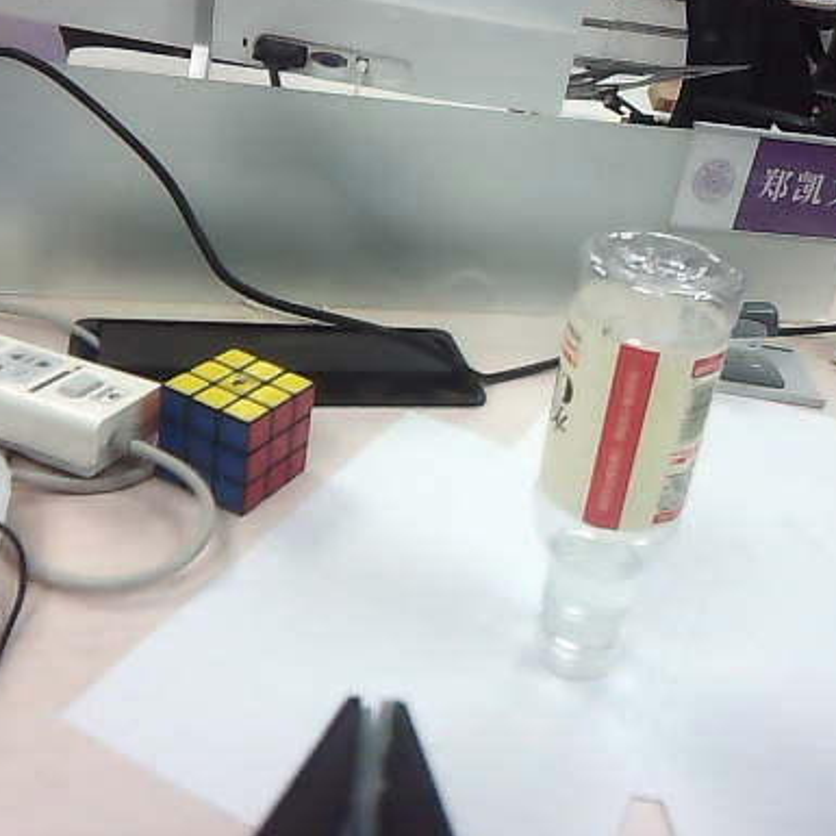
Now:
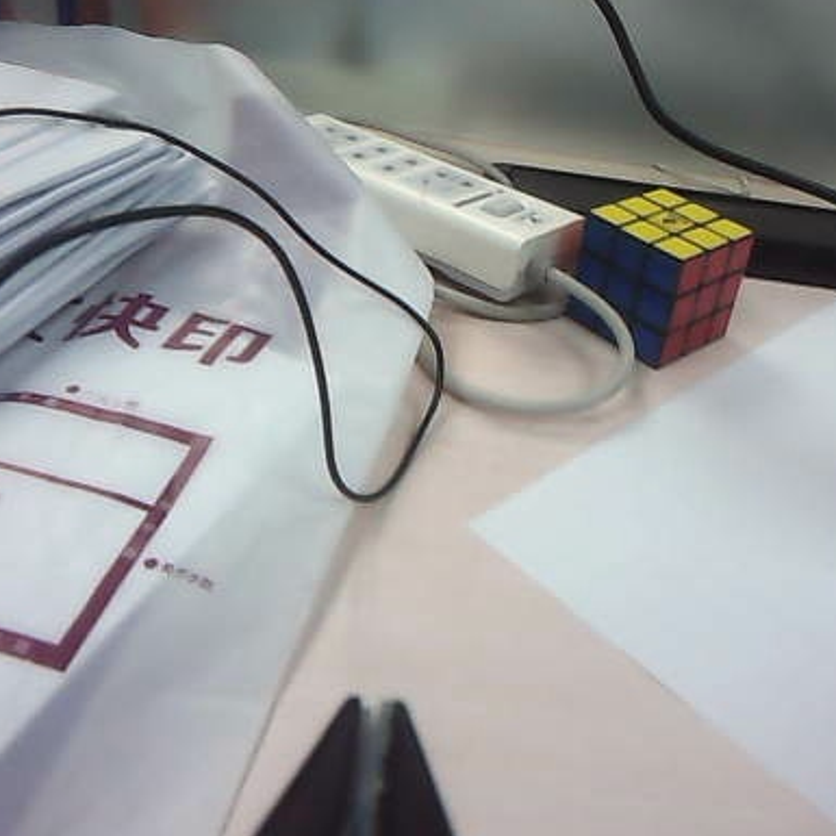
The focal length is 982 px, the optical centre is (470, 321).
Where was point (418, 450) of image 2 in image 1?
[5, 651]
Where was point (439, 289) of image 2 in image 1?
[22, 476]
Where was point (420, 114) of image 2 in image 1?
[0, 276]
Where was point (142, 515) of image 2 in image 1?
out of view
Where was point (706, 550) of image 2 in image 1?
[281, 686]
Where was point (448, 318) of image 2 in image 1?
[35, 500]
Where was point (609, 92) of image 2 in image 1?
[190, 241]
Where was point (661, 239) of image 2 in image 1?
[230, 404]
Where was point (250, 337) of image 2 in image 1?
out of view
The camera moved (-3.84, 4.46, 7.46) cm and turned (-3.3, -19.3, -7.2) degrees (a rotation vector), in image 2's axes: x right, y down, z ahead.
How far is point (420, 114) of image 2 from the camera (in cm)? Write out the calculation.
Same point in image 1: (0, 276)
Lens distortion: small
Without the rotation = (0, 276) rotated by (3.3, 19.3, 7.2) degrees = (372, 192)
Disparity in y = 192 - 114 = 78 px
Pixels from centre = 192 - 321 = -129 px
Depth = (focal length * move down - pixels from centre * move ahead) / disparity = (982 * 4.46 - (-129) * 7.46) / 78 = (4379.72 - (-962.34)) / 78 = 5342.06 / 78 = 68.5 cm
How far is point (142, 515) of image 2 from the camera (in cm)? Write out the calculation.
Same point in image 1: out of view, so can't triangulate
Estimated depth ≈ 30.3 cm
